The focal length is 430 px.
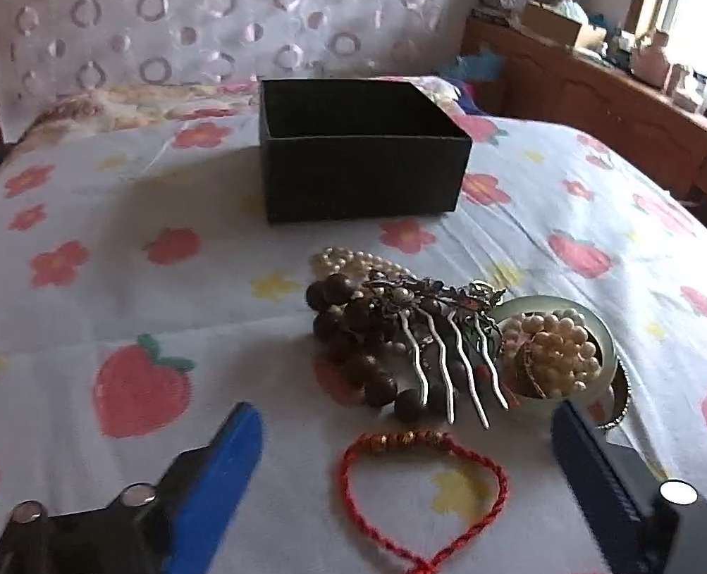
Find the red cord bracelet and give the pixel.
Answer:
(423, 489)

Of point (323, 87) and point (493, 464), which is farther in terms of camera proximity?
point (323, 87)

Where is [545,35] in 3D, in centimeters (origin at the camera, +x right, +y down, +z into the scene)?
(80.6, -111.6, 153.1)

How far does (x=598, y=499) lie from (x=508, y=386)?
0.109 metres

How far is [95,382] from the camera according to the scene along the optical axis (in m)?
0.169

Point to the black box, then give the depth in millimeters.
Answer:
[364,158], 242 millimeters

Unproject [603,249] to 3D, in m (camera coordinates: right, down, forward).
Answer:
(0.182, -0.028, 0.280)

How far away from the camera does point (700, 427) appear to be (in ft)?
0.545

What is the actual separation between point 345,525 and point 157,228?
20.6 centimetres

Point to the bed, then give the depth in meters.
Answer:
[57, 348], 0.180 meters

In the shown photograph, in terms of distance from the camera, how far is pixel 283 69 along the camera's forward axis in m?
1.929

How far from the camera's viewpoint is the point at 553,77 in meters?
1.515

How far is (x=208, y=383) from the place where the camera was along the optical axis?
0.177 m

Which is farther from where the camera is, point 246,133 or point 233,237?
point 246,133

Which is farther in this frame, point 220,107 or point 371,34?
point 371,34

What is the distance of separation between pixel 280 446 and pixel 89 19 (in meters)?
2.155

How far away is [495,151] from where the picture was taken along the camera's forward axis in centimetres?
38.6

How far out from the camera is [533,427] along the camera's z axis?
0.170 meters

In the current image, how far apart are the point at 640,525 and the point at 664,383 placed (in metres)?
0.178

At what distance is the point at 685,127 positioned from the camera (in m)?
1.008

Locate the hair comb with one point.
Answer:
(445, 348)
